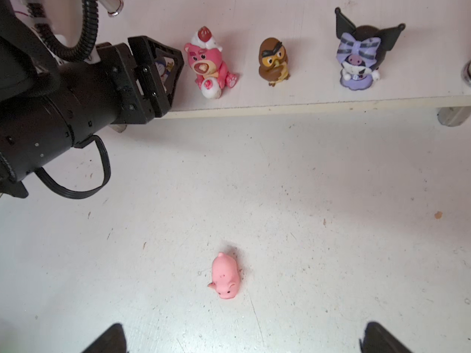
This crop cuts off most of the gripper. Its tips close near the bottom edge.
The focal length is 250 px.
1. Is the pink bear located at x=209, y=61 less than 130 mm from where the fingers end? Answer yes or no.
No
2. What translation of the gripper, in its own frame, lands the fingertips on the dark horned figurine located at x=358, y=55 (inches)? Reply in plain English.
The hand-frame displacement from the fingertips to the dark horned figurine located at x=358, y=55 is 3.7 in right, 3.6 in up and 6.7 in forward.
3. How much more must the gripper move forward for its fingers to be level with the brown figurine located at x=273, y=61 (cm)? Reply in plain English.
To be level with the brown figurine located at x=273, y=61, the gripper must still advance 21.7 cm.
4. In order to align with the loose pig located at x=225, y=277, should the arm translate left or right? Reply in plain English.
To grasp the loose pig located at x=225, y=277, the jaws have to slide left.
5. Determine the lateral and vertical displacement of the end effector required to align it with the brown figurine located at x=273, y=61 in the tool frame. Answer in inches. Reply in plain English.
In the tool frame, pointing the fingers straight at the brown figurine located at x=273, y=61 calls for a shift of 1.1 in right and 3.4 in up.
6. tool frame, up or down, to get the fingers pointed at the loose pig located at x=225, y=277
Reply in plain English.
To aim directly at the loose pig located at x=225, y=277, the end effector must shift, in its own frame, down.
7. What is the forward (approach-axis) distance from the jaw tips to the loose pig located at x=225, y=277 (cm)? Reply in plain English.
Moving straight along its axis, the tool tip reaches the level of the loose pig located at x=225, y=277 after 15.6 cm.
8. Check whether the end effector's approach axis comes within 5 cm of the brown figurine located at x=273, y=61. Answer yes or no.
No
